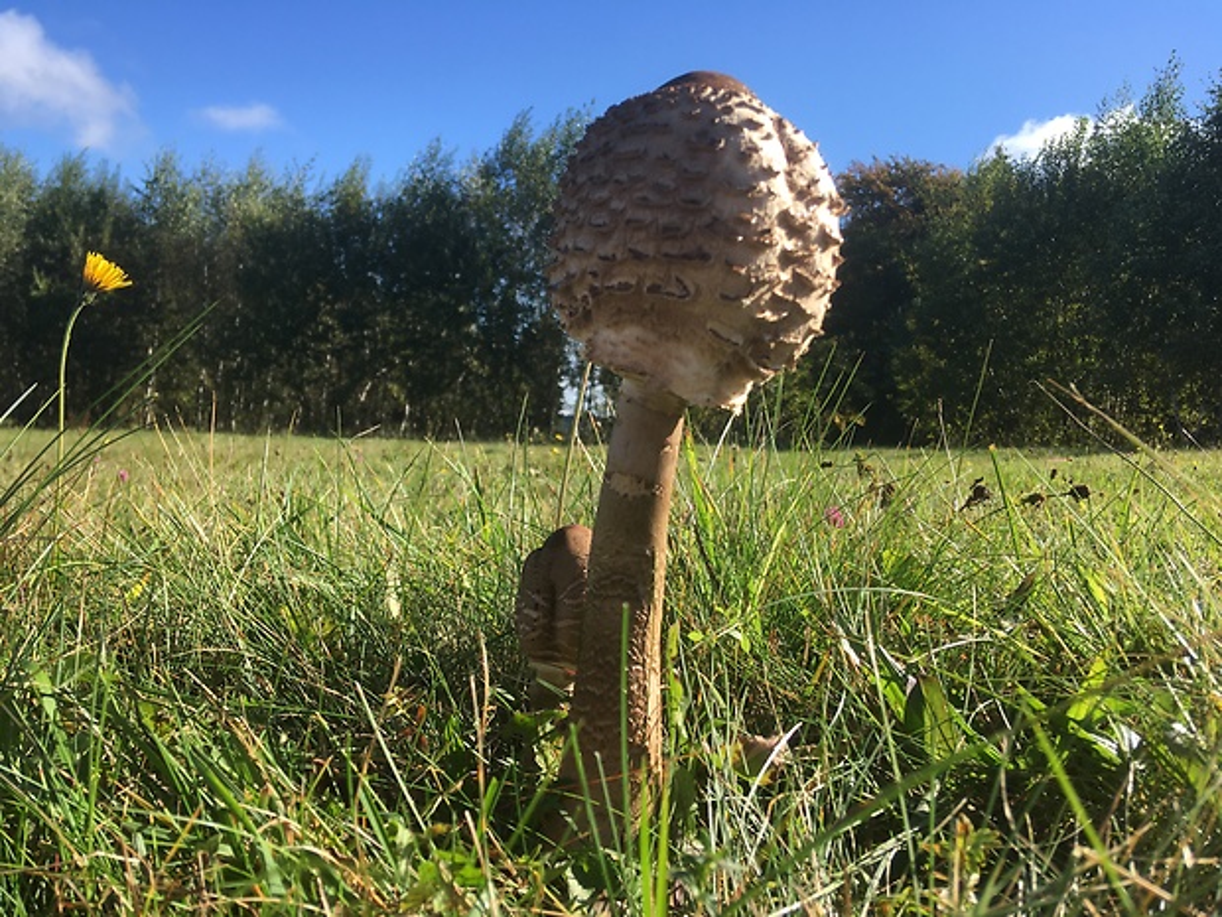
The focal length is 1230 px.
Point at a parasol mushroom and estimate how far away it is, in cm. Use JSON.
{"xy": [675, 334], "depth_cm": 28.3}
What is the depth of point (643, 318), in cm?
28.3
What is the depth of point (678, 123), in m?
0.278
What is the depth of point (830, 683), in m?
0.353
